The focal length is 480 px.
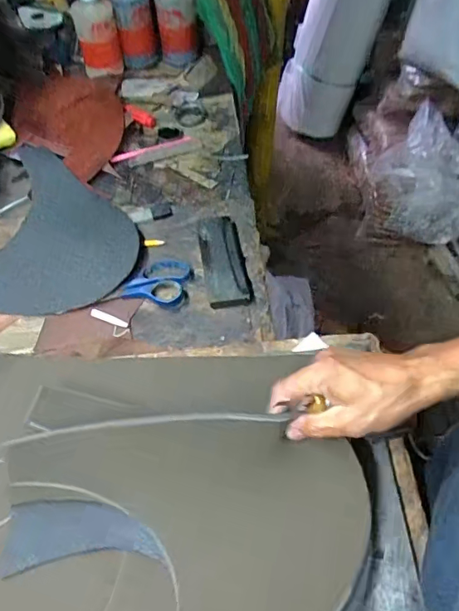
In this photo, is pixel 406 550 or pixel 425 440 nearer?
pixel 406 550

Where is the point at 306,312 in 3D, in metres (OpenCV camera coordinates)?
(0.233, 0.020, 1.462)

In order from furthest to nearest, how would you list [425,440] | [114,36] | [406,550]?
[114,36] → [425,440] → [406,550]

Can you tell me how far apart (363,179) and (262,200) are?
0.389 meters

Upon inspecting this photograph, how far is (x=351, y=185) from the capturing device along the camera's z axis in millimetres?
1823

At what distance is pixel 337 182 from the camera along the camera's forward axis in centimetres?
190.8

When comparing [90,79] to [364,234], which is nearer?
[90,79]

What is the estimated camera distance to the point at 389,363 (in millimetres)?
388

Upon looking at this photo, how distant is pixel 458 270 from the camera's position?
167.4 cm

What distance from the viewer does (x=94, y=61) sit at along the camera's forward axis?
2.994ft

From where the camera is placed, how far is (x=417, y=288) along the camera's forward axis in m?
1.663

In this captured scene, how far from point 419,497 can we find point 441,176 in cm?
130.9

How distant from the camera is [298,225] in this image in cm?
183.8

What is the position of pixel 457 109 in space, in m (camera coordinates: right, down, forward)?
(0.766, -0.660, 1.620)

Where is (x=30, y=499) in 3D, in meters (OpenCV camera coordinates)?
(-0.187, 0.182, 0.454)

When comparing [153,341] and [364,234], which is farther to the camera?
[364,234]

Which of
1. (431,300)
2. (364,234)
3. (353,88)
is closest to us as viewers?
(431,300)

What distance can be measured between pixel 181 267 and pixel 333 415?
329 mm

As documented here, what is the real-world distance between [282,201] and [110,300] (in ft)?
4.232

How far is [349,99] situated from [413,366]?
1889mm

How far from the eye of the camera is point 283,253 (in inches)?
71.16

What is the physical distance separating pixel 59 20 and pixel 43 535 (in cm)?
89.4

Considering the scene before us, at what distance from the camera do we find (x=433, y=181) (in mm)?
1522
